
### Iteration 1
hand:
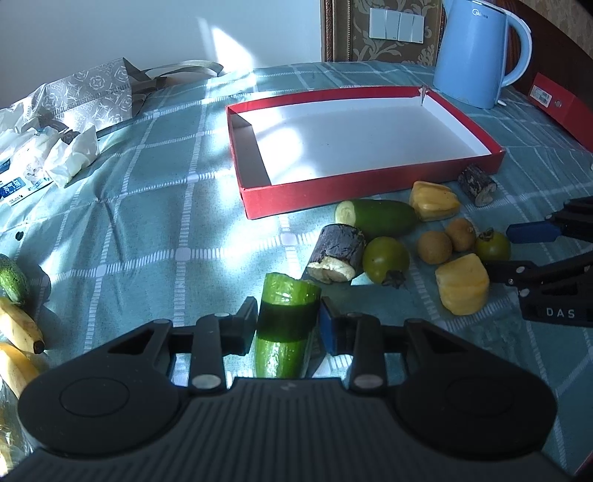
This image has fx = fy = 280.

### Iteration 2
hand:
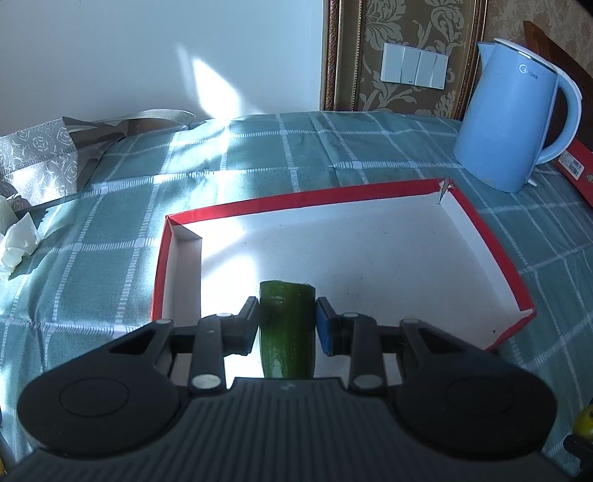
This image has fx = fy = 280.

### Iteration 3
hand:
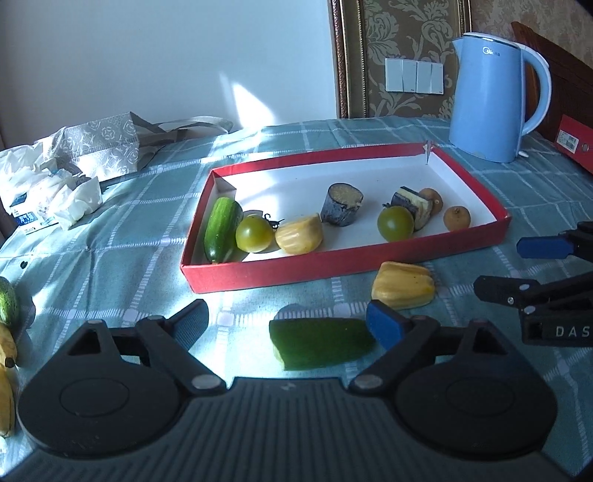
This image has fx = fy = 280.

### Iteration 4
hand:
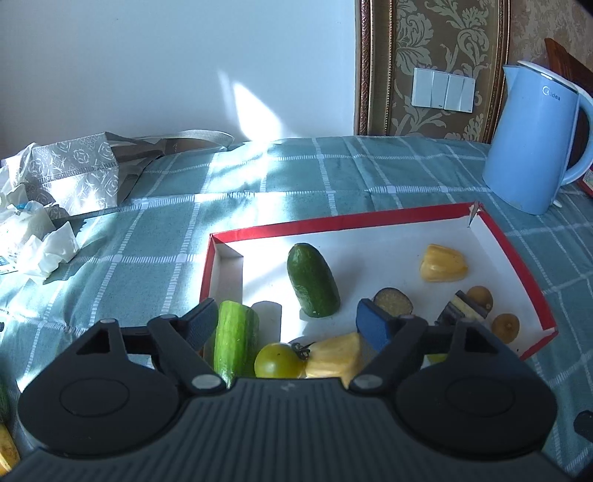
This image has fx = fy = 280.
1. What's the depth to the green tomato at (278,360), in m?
0.174 m
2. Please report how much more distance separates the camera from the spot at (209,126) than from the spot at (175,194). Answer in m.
0.238 m
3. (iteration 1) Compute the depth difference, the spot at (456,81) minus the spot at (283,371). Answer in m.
0.280 m
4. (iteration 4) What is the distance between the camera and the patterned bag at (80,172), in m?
0.344 m
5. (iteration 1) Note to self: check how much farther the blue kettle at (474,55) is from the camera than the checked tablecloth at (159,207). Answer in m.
0.096 m
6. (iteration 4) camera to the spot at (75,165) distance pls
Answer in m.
0.334 m
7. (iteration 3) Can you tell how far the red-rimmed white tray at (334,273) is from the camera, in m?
0.222 m
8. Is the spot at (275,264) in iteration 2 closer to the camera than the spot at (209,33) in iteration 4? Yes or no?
yes
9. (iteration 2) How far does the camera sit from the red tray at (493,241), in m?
0.223 m
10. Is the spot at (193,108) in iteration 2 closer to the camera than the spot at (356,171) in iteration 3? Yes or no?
no
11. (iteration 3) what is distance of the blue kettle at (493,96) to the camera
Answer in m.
0.332 m
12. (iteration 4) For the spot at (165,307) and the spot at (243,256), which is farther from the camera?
the spot at (243,256)
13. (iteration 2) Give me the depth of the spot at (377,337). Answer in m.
0.082 m
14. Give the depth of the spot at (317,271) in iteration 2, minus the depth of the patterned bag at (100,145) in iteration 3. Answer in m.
-0.190 m
